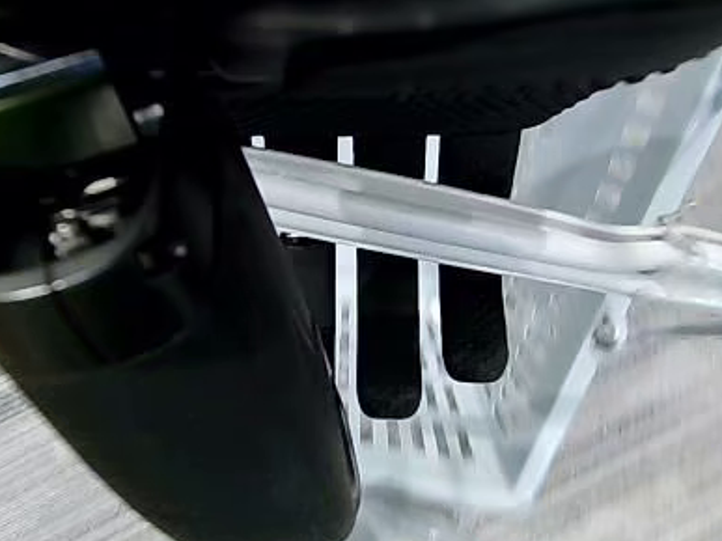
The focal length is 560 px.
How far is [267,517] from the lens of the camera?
8.1cm

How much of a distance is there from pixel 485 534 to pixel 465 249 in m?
0.561

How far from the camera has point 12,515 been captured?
2.029 ft

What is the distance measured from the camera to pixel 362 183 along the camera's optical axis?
0.106m

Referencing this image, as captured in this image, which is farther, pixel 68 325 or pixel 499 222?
pixel 499 222

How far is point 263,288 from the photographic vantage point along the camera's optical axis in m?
0.064

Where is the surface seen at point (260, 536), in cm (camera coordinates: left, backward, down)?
(1.6, -8.4, 4.1)

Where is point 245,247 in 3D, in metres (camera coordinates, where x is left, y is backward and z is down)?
(0.012, -0.060, -0.002)

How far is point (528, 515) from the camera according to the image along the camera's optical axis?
584 mm

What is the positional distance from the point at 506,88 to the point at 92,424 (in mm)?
60

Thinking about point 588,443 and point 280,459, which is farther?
point 588,443

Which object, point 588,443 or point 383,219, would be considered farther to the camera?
point 588,443

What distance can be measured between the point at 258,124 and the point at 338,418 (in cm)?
4.6

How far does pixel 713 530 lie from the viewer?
1.875 ft

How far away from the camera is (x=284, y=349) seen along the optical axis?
6.9cm

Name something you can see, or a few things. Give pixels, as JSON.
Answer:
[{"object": "wire handle", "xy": [502, 230]}]

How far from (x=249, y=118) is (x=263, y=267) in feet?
0.059

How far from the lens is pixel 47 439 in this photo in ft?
2.091
